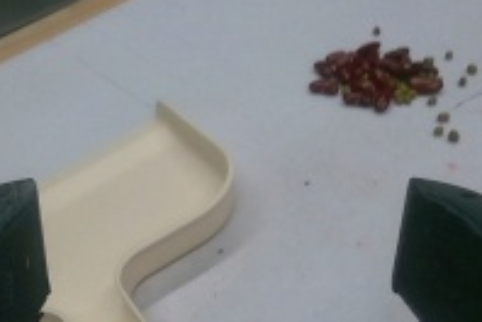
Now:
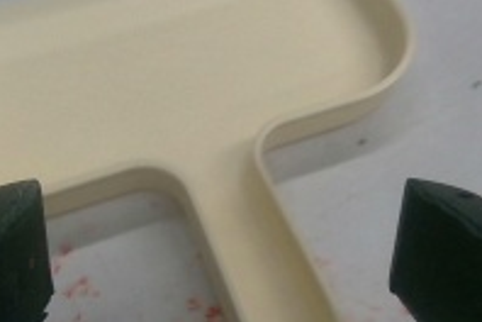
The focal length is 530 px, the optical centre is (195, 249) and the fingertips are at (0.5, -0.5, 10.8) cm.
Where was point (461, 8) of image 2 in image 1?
[284, 134]
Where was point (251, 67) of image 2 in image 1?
[123, 222]
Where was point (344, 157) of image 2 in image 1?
[207, 266]
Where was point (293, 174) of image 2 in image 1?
[166, 291]
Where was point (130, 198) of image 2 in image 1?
out of view
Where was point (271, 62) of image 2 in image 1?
[138, 214]
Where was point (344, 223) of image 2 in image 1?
[213, 317]
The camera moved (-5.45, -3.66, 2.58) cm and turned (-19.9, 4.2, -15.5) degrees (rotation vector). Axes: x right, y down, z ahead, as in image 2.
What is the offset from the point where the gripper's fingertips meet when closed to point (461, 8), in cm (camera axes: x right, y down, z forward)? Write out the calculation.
Same point in image 1: (284, 134)
Lens distortion: small
Without the rotation = (284, 134) rotated by (19.9, -4.2, 15.5) degrees = (312, -50)
Parallax in x = 312 - 461 = -149 px
Pixels from centre = 312 - 195 = 117 px
Depth = (focal length · move right - pixels from centre · move ahead) / parallax = (530 · (-5.45) - 117 · 2.58) / (-149) = (-2888.5 - 301.86) / (-149) = -3190.36 / (-149) = 21.4 cm
Right of the camera ≈ 10.9 cm
Down from the camera ≈ -9.8 cm
Offset = (right, down, depth) - fingertips = (10.9, -9.8, 21.4) - (0.5, -0.5, 10.8) = (10.4, -9.3, 10.6) cm
Between the fingers? no
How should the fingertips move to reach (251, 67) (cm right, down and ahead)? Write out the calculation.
Same point in image 1: (123, 222)
Lens distortion: small
Without the rotation = (123, 222) rotated by (19.9, -4.2, 15.5) degrees = (112, 0)
Parallax in x = 112 - 251 = -139 px
Pixels from centre = 112 - 195 = -83 px
Depth = (focal length · move right - pixels from centre · move ahead) / parallax = (530 · (-5.45) - (-83) · 2.58) / (-139) = (-2888.5 - (-214.14)) / (-139) = -2674.36 / (-139) = 19.2 cm
Right of the camera = (x - centre x) · depth / focal length = (251 - 195) · 19.2 / 530 = 2.0 cm
Down from the camera = (y - centre y) · depth / focal length = (67 - 249) · 19.2 / 530 = -6.6 cm
Offset = (right, down, depth) - fingertips = (2.0, -6.6, 19.2) - (0.5, -0.5, 10.8) = (1.5, -6.1, 8.4) cm
Between the fingers? no
